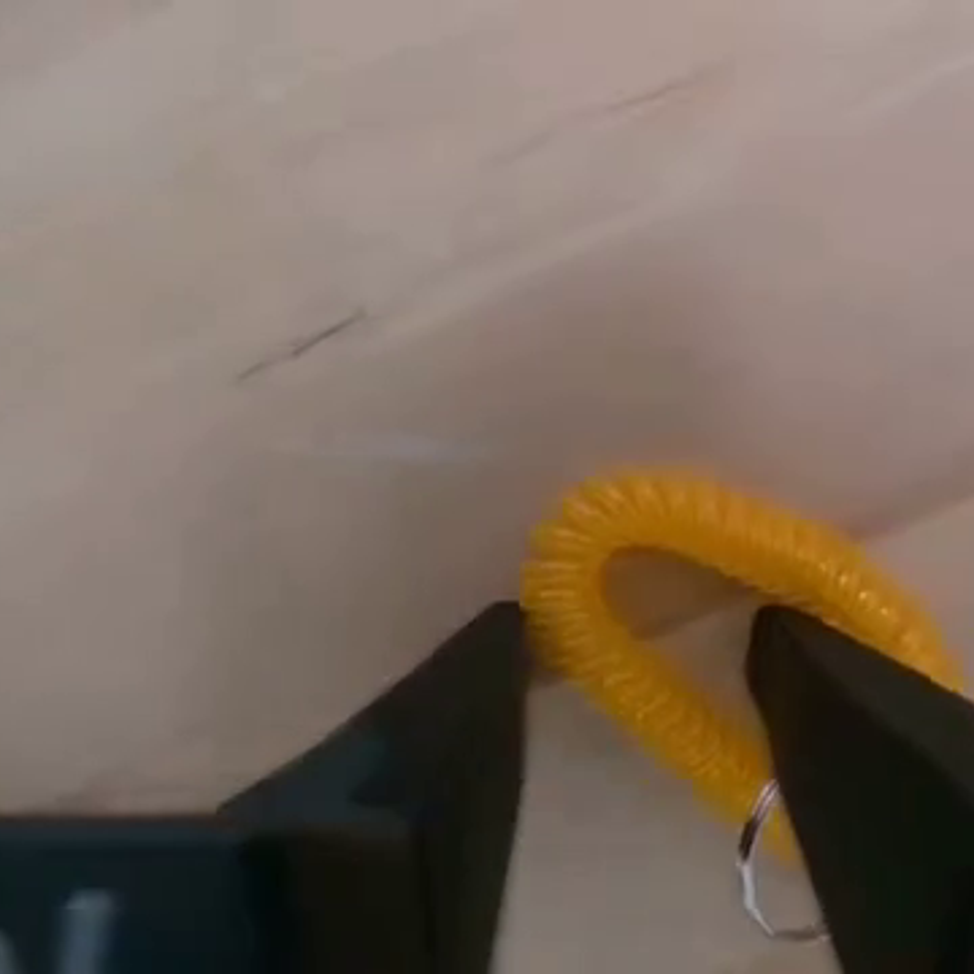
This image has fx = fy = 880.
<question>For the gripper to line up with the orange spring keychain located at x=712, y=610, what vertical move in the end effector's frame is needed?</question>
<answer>Up 0.6 centimetres.</answer>
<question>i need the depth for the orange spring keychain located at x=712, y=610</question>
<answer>Approximately 10.6 centimetres.</answer>
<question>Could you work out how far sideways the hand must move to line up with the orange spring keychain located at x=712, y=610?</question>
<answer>Right 0.7 centimetres.</answer>
